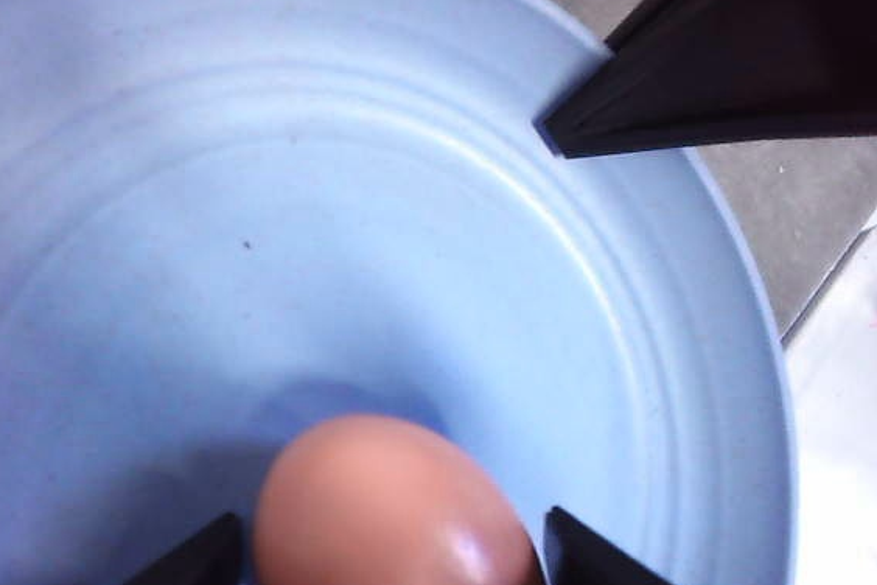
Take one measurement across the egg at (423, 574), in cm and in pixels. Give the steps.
Real size ≈ 4.7 cm
Endpoints: (255, 574), (541, 574)
Size in pixels = 541 - 255 = 286 px
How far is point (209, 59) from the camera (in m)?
0.134
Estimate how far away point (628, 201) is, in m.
0.175
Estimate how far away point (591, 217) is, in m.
0.176
